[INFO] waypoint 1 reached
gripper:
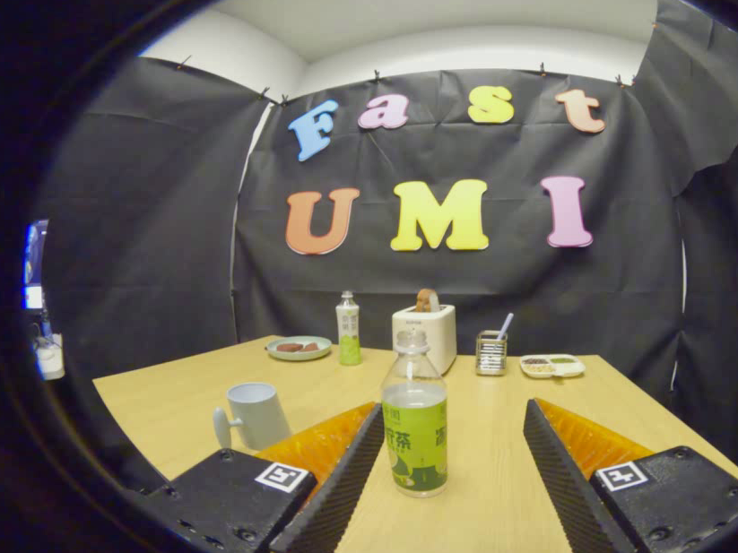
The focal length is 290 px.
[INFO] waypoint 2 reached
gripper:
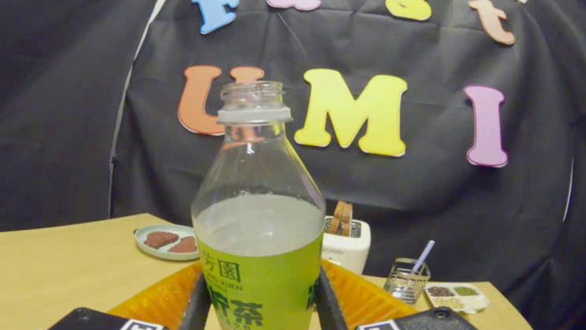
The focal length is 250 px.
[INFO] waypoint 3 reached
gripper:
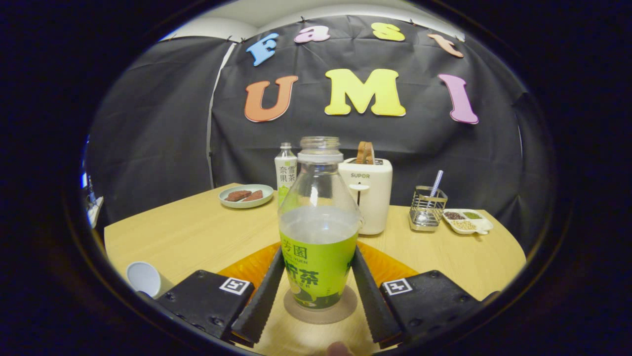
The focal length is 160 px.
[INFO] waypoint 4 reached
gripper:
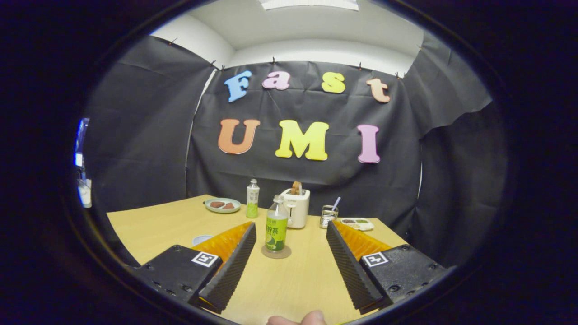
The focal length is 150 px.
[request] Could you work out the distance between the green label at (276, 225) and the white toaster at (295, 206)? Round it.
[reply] Approximately 22 cm
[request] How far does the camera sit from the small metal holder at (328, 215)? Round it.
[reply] Approximately 63 cm
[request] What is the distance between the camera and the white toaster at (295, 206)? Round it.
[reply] Approximately 59 cm
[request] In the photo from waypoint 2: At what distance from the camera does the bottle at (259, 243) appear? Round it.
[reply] Approximately 10 cm
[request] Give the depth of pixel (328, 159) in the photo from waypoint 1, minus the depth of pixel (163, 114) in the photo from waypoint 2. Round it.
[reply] 31 cm
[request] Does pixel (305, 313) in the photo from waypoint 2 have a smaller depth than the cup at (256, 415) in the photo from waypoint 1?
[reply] Yes
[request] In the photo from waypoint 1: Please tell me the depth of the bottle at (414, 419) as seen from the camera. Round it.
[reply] Approximately 21 cm
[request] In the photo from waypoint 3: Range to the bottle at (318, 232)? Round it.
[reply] Approximately 10 cm
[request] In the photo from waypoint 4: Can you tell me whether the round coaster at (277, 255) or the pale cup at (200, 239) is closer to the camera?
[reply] The pale cup
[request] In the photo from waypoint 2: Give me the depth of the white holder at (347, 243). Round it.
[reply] Approximately 42 cm
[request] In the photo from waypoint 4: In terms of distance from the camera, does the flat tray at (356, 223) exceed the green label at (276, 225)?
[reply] Yes
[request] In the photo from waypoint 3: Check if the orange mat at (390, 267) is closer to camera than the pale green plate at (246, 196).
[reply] Yes
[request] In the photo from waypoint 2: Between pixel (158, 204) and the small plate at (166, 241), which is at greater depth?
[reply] Pixel (158, 204)
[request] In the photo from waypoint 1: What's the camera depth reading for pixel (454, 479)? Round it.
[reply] Approximately 24 cm
